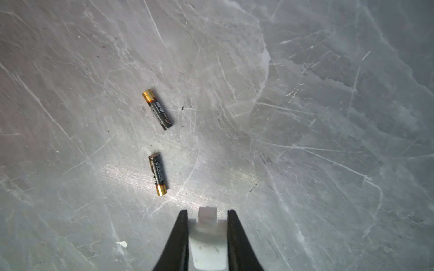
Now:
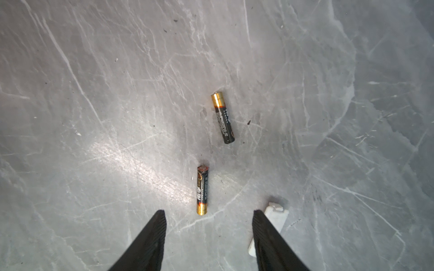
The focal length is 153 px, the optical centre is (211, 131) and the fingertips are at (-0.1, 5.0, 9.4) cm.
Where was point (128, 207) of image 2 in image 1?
[105, 202]
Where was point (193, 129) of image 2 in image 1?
[139, 126]
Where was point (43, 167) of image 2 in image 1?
[39, 183]
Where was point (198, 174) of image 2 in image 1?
[149, 161]
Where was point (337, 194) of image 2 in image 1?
[285, 152]
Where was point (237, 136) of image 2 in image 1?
[175, 122]
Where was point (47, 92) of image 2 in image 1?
[30, 125]
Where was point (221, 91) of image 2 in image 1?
[152, 89]
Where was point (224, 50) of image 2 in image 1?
[145, 56]
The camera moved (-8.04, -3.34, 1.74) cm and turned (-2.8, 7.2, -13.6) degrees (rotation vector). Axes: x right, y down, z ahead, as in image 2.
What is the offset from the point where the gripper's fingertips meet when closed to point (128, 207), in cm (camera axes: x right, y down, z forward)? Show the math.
In image 1: (105, 202)
Lens distortion: small
With the camera's turn undone = (105, 202) rotated by (2.8, -7.2, 13.6) degrees = (61, 169)
Parallax in x = 61 - 128 = -67 px
Pixels from centre = 61 - 211 = -150 px
Depth = (focal length * move right - pixels from centre * move ahead) / parallax = (153 * (-8.04) - (-150) * 1.74) / (-67) = (-1230.12 - (-261)) / (-67) = -969.12 / (-67) = 14.5 cm
Right of the camera ≈ -8.0 cm
Down from the camera ≈ 6.8 cm
Offset = (right, down, depth) - fingertips = (-8.0, 6.8, 14.5) - (-0.1, 5.0, 9.4) = (-7.9, 1.8, 5.1) cm
Between the fingers? no
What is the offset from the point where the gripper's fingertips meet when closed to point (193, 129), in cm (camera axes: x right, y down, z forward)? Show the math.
In image 1: (139, 126)
Lens distortion: small
With the camera's turn undone = (139, 126) rotated by (2.8, -7.2, 13.6) degrees = (118, 97)
Parallax in x = 118 - 193 = -75 px
Pixels from centre = 118 - 211 = -93 px
Depth = (focal length * move right - pixels from centre * move ahead) / parallax = (153 * (-8.04) - (-93) * 1.74) / (-75) = (-1230.12 - (-161.82)) / (-75) = -1068.3 / (-75) = 14.2 cm
Right of the camera = (x - centre x) * depth / focal length = (193 - 211) * 14.2 / 153 = -1.7 cm
Down from the camera = (y - centre y) * depth / focal length = (129 - 131) * 14.2 / 153 = -0.2 cm
Offset = (right, down, depth) - fingertips = (-1.7, -0.2, 14.2) - (-0.1, 5.0, 9.4) = (-1.6, -5.2, 4.8) cm
Between the fingers? no
